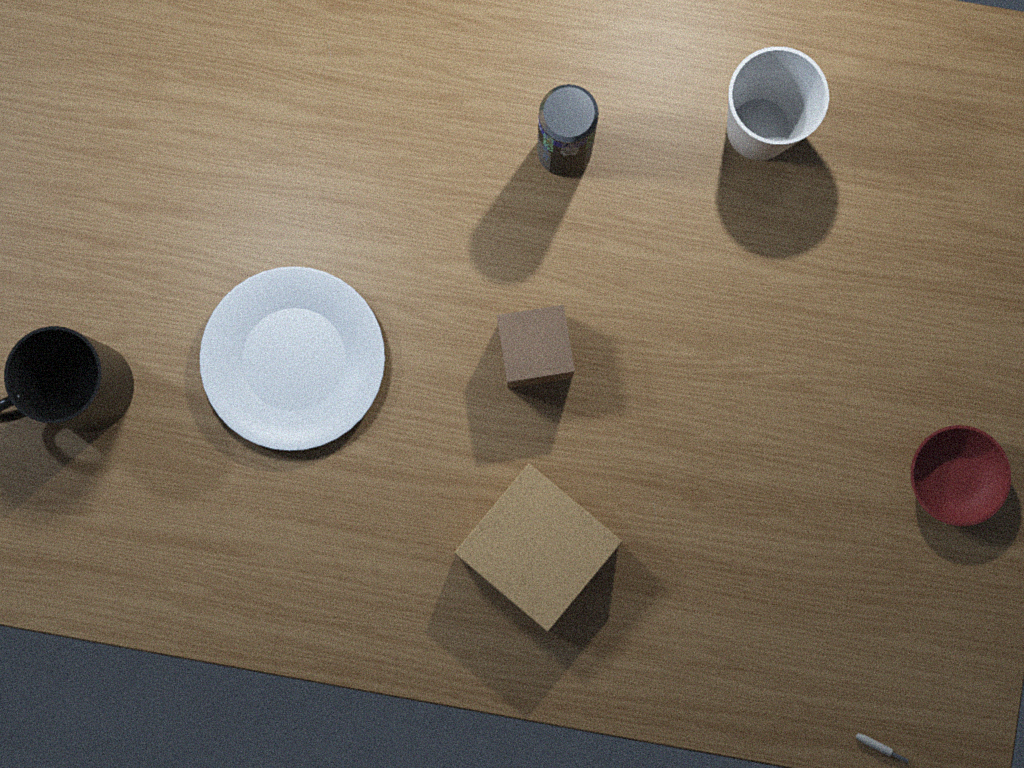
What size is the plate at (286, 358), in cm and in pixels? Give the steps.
True size: about 17.3 cm
Edge pixels: (200, 358), (383, 358)
Size in the image = 383 - 200 = 183 px
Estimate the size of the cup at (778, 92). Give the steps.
True size: about 9.5 cm
Edge pixels: (778, 47), (778, 153)
Size in the image = 153 - 47 = 106 px
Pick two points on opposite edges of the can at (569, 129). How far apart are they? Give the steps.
True size: about 5.0 cm
Edge pixels: (538, 127), (595, 132)
Size in the image = sqrt((595 - 538)^2 + (132 - 127)^2) = 57 px
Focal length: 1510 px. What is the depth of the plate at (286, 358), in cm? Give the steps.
Depth = focal length * true size / size in the image = 1510 * 17.3 / 183 = 142.7 cm
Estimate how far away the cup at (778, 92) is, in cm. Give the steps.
Depth = focal length * true size / size in the image = 1510 * 9.5 / 106 = 135.3 cm
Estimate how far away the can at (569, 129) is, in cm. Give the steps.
Depth = focal length * true size / size in the image = 1510 * 5.0 / 57 = 132.5 cm
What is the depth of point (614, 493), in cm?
142.7
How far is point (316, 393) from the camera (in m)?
1.434
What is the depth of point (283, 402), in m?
1.433
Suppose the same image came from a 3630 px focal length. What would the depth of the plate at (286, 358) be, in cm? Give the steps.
Depth = focal length * true size / size in the image = 3630 * 17.3 / 183 = 343.2 cm
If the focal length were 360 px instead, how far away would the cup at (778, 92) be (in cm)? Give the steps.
Depth = focal length * true size / size in the image = 360 * 9.5 / 106 = 32.3 cm
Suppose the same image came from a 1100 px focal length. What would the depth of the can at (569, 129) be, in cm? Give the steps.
Depth = focal length * true size / size in the image = 1100 * 5.0 / 57 = 96.5 cm
